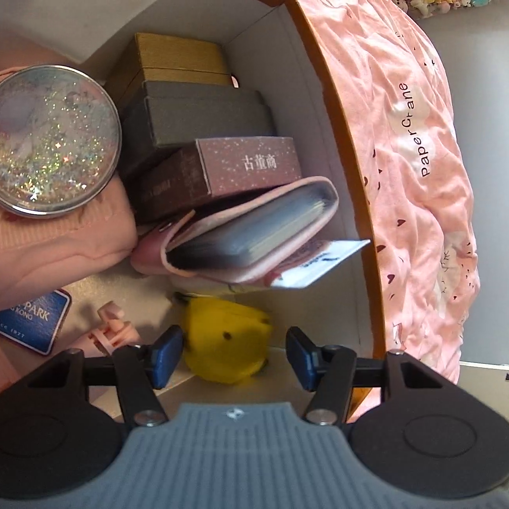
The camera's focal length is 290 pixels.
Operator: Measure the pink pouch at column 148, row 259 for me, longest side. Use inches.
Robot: I make the pink pouch at column 148, row 259 about 3.7 in.
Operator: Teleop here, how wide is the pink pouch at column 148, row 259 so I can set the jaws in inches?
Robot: Approximately 1.0 in.
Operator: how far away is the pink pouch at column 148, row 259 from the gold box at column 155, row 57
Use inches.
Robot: Approximately 4.0 in.
